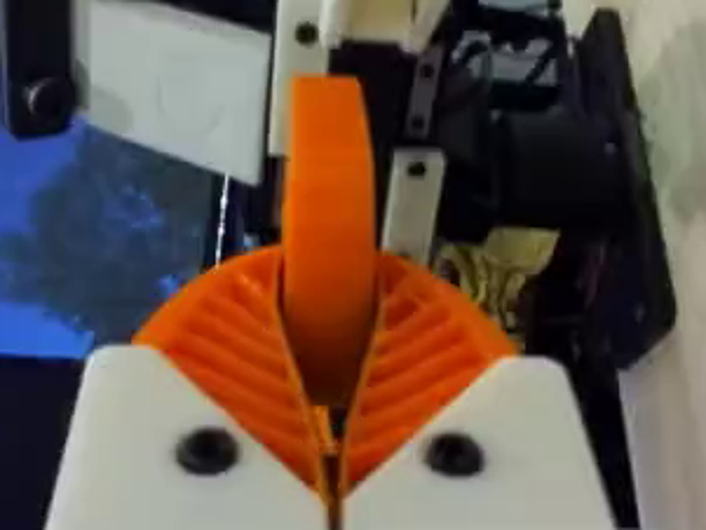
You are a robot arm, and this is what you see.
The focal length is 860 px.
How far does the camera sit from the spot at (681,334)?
Estimated at 40cm.
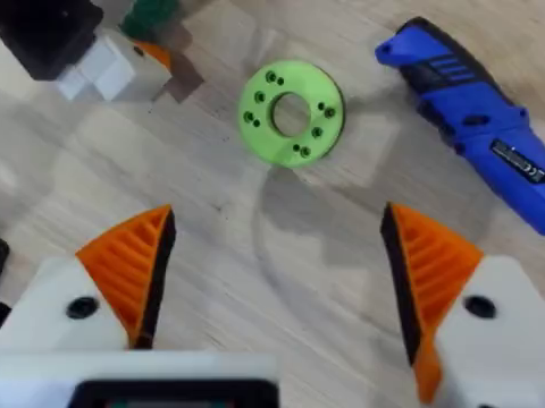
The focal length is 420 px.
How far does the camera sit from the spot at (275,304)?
Estimated at 41cm.
